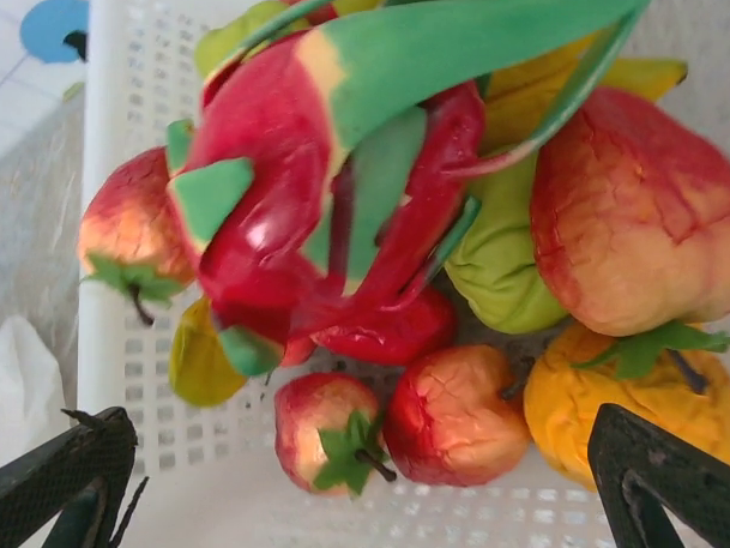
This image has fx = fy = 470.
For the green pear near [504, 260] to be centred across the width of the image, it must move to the left.
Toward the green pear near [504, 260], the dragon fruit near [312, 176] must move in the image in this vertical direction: down.
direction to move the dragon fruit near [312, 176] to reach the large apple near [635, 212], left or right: right
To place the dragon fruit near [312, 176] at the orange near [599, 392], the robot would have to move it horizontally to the right in the image.
